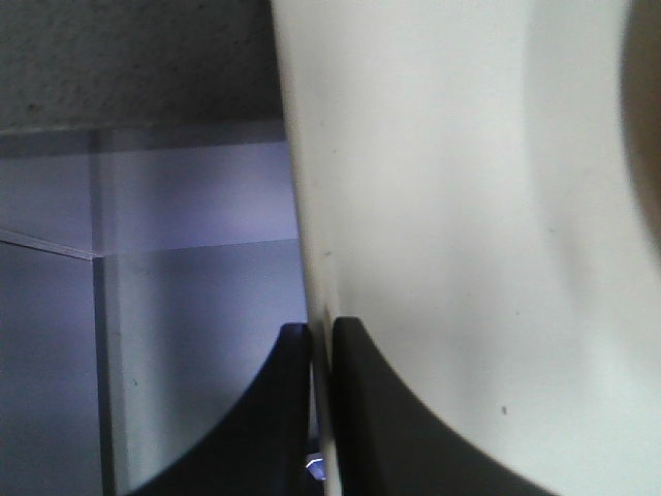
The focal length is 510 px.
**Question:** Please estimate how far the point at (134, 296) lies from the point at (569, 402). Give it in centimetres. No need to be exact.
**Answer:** approximately 94 centimeters

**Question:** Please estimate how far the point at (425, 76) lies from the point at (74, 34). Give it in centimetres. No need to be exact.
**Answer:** approximately 17 centimeters

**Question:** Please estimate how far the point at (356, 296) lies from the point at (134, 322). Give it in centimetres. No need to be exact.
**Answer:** approximately 92 centimeters

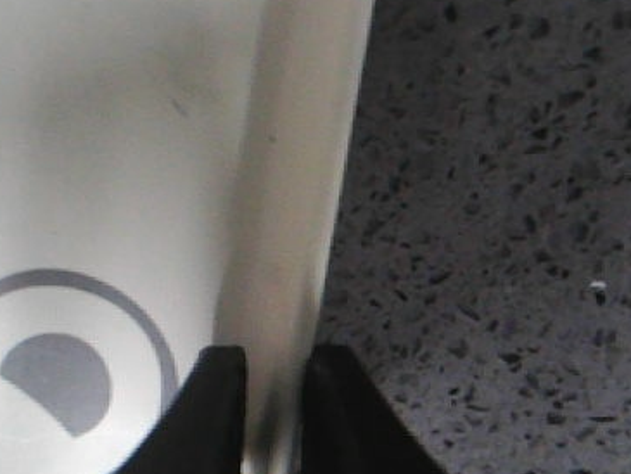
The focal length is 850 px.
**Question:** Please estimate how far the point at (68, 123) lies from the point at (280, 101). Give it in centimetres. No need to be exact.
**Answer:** approximately 3 centimeters

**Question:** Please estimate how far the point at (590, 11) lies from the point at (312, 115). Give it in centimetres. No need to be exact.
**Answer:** approximately 4 centimeters

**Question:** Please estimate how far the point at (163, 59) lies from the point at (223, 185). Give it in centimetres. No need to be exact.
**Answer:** approximately 2 centimeters

